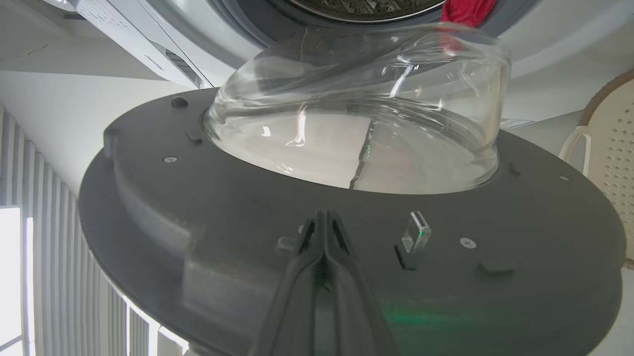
Measure how much further back pixel column 530, row 100 is relative to pixel column 568, row 35. In inches, please. Return JSON.

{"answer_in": 4.5}

camera to pixel column 579, row 109 distance pls
In inches, please. Return JSON.

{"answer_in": 11.9}

Checking: how far is pixel column 579, row 65 from my camera right now? In inches, please. Return JSON.

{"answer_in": 8.9}

